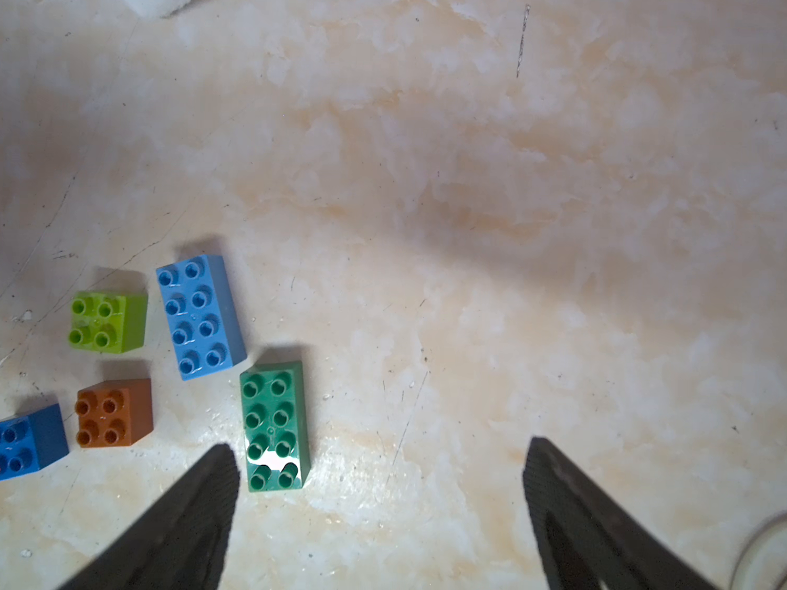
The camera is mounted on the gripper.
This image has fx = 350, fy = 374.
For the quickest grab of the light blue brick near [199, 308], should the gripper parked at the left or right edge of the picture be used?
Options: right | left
left

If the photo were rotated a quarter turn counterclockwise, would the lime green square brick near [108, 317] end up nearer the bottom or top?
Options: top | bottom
bottom

